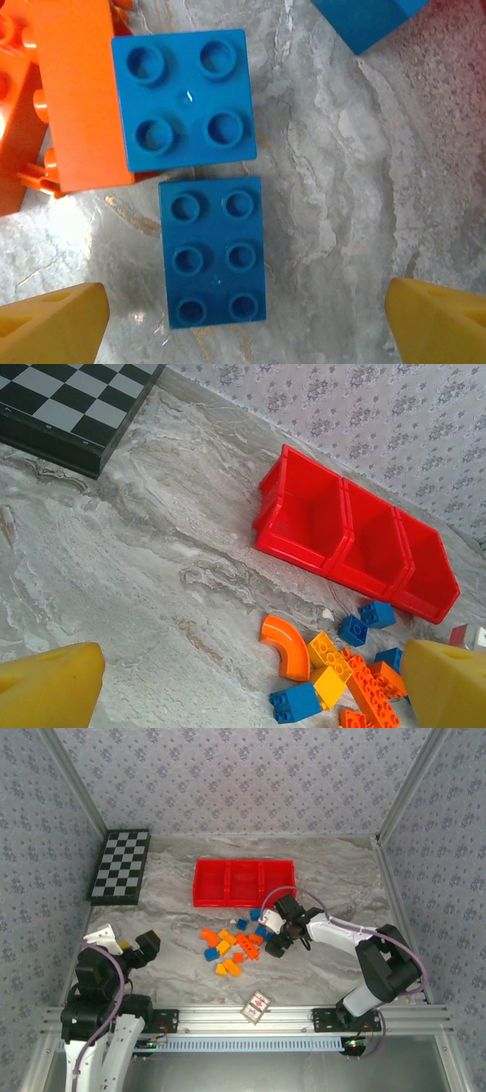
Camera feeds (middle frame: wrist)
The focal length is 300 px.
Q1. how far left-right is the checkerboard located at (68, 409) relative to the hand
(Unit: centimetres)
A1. My estimate is 22.2 centimetres left.

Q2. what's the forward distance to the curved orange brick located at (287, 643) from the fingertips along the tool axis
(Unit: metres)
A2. 0.207 metres forward.

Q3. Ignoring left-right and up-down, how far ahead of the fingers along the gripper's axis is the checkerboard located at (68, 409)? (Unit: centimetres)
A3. I'd say 32.4 centimetres.

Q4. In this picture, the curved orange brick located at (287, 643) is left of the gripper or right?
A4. For the curved orange brick located at (287, 643), it's right.

